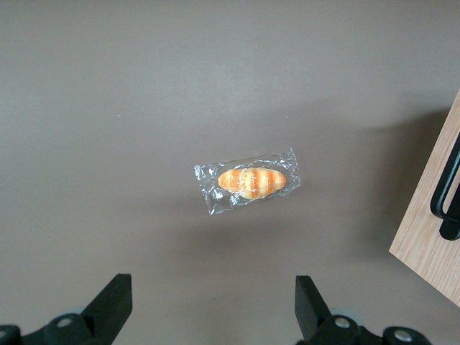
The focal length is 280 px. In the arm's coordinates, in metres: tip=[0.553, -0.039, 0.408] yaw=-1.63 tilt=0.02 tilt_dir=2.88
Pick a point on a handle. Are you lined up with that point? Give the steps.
Handle: pixel (438, 199)
Spot straight below the gripper: (225, 167)
Error right in the image ≈ 0.259 m
Error up in the image ≈ -0.010 m
Image right, in the arm's axes = (cos(yaw), sin(yaw)) = (cos(-1.63), sin(-1.63)) = (-0.059, -0.998)
Image up, in the arm's axes = (-sin(yaw), cos(yaw)) = (0.998, -0.059)
Move = error right * image right + error up * image up = 0.259 * (-0.059, -0.998) + (-0.010) * (0.998, -0.059) = (-0.025, -0.258) m
Goal = tip + move = (0.553, -0.039) + (-0.025, -0.258) = (0.528, -0.297) m
Length of the move = sqrt((-0.025)^2 + (-0.258)^2) = 0.259 m
Lined up (within 0.02 m)? 0.259 >= 0.02, so no
